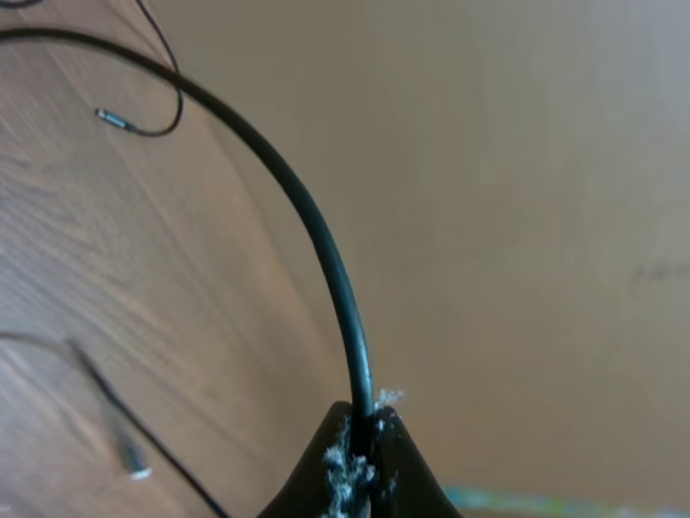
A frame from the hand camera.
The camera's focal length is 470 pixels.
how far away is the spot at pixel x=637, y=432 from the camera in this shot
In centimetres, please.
81.1 cm
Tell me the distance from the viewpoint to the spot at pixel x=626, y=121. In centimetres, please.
50.2 cm
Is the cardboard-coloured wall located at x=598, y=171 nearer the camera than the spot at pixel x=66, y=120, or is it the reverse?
the spot at pixel x=66, y=120
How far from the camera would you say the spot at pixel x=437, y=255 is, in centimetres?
68.6 cm
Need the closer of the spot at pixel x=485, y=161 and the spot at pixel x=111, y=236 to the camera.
the spot at pixel x=111, y=236
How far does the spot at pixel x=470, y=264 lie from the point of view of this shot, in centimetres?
68.1 cm
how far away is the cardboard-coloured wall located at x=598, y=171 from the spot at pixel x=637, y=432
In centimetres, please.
54.5 cm
